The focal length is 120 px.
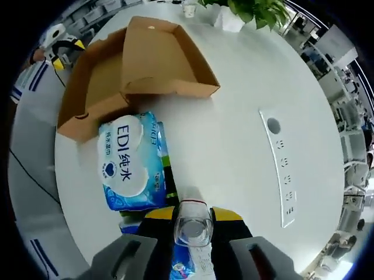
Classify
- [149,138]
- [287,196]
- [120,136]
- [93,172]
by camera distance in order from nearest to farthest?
[120,136] → [149,138] → [93,172] → [287,196]

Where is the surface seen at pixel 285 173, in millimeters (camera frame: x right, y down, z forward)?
(211, 53, 222)

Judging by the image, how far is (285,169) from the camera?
0.733ft

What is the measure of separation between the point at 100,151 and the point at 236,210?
0.24m

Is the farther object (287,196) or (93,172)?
(287,196)

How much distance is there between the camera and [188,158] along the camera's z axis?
21.0 cm

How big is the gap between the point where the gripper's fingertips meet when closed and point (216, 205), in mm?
90

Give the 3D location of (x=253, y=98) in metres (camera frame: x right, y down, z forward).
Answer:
(0.141, -0.122, 0.245)

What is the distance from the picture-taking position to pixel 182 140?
0.706 feet

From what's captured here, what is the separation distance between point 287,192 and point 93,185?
1.405ft

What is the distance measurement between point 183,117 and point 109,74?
0.25 m

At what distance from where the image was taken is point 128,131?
0.480 ft

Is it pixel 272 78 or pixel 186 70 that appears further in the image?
pixel 272 78

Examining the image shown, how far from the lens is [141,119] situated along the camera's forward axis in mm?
160

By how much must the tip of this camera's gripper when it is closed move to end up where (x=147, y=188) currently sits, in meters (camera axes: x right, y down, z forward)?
(-0.069, -0.007, 0.015)

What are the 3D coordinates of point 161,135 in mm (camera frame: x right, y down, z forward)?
(-55, -26, 208)

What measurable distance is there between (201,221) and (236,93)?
0.26m

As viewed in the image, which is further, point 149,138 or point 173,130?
point 173,130

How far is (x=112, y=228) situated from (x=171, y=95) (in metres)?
0.30

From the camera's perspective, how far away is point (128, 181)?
131 mm

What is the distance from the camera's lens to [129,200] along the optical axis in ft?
0.45

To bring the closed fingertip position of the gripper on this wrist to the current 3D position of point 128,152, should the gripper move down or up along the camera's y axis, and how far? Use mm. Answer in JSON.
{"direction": "up", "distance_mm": 53}

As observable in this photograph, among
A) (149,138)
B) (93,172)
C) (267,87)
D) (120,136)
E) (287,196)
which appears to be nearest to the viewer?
(120,136)

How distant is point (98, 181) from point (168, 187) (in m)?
0.15

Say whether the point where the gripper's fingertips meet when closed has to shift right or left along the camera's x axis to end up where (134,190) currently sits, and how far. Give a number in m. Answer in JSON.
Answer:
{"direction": "left", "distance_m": 0.081}

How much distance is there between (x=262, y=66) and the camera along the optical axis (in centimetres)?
27.5

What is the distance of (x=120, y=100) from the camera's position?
140mm
